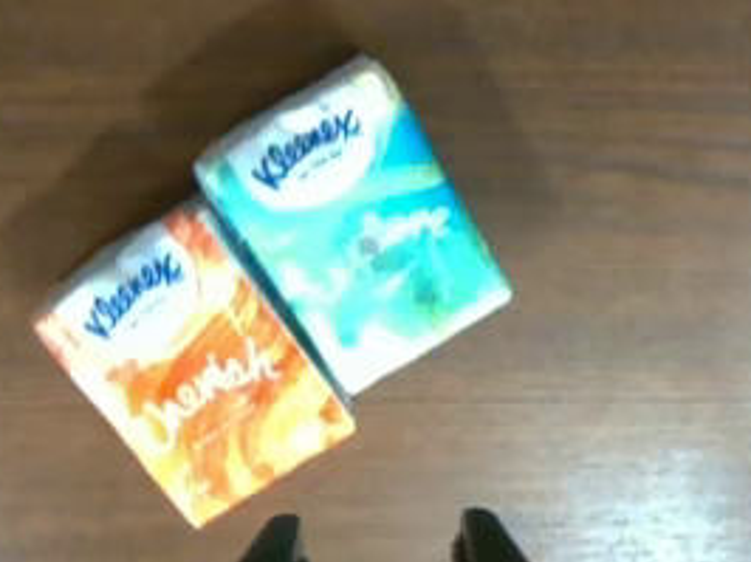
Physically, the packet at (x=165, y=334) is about 75 millimetres in length.
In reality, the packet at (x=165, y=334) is 51 millimetres wide.
